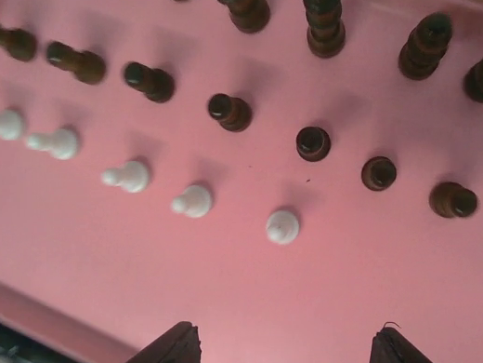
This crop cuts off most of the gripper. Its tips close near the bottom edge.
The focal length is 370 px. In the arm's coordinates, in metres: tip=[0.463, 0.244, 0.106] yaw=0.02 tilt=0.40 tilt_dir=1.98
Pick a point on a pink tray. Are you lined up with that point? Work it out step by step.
Pink tray: pixel (289, 316)
Spot straight below the gripper: (316, 273)
Gap right in the picture ≈ -0.013 m
Gap up in the picture ≈ -0.023 m
Picture right, in the arm's axes = (cos(yaw), sin(yaw)) = (cos(0.02), sin(0.02)) = (1.000, 0.020)
Picture up, in the arm's axes = (-sin(yaw), cos(yaw)) = (-0.020, 1.000)
Move = gap right × picture right + gap up × picture up = -0.013 × (1.000, 0.020) + (-0.023) × (-0.020, 1.000) = (-0.013, -0.023) m
Target = tip + move = (0.463, 0.244) + (-0.013, -0.023) = (0.450, 0.221) m
Distance to move = √((-0.013)² + (-0.023)²) = 0.026 m
Lined up (within 0.02 m)? 0.026 ≥ 0.02, so no
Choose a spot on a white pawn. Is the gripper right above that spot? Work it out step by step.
White pawn: pixel (132, 177)
Spot straight below the gripper: (316, 273)
Gap right in the picture ≈ -0.090 m
Gap up in the picture ≈ 0.046 m
Picture right, in the arm's axes = (cos(yaw), sin(yaw)) = (cos(0.02), sin(0.02)) = (1.000, 0.020)
Picture up, in the arm's axes = (-sin(yaw), cos(yaw)) = (-0.020, 1.000)
Move = gap right × picture right + gap up × picture up = -0.090 × (1.000, 0.020) + 0.046 × (-0.020, 1.000) = (-0.091, 0.044) m
Target = tip + move = (0.463, 0.244) + (-0.091, 0.044) = (0.372, 0.288) m
Distance to move = √((-0.091)² + 0.044²) = 0.101 m
Lined up (within 0.02 m)? 0.101 ≥ 0.02, so no
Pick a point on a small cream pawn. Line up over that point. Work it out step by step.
Small cream pawn: pixel (62, 144)
Spot straight below the gripper: (316, 273)
Gap right in the picture ≈ -0.130 m
Gap up in the picture ≈ 0.063 m
Picture right, in the arm's axes = (cos(yaw), sin(yaw)) = (cos(0.02), sin(0.02)) = (1.000, 0.020)
Picture up, in the arm's axes = (-sin(yaw), cos(yaw)) = (-0.020, 1.000)
Move = gap right × picture right + gap up × picture up = -0.130 × (1.000, 0.020) + 0.063 × (-0.020, 1.000) = (-0.131, 0.060) m
Target = tip + move = (0.463, 0.244) + (-0.131, 0.060) = (0.332, 0.304) m
Distance to move = √((-0.131)² + 0.060²) = 0.144 m
Lined up before the move (within 0.02 m)? 0.144 ≥ 0.02, so no
